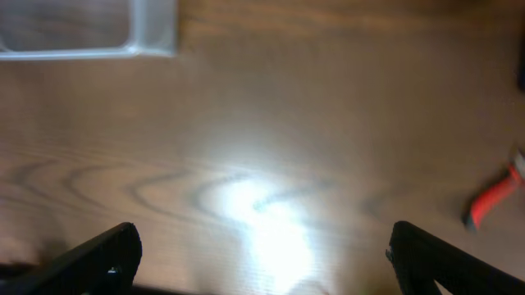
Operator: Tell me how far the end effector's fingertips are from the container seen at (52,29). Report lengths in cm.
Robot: 44.1
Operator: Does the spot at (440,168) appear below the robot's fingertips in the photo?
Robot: no
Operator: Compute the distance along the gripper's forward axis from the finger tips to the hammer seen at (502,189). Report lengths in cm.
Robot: 18.6
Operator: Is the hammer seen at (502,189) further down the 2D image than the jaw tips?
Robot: no
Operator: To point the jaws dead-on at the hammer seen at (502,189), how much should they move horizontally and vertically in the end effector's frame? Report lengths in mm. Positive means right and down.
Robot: [+278, +100]
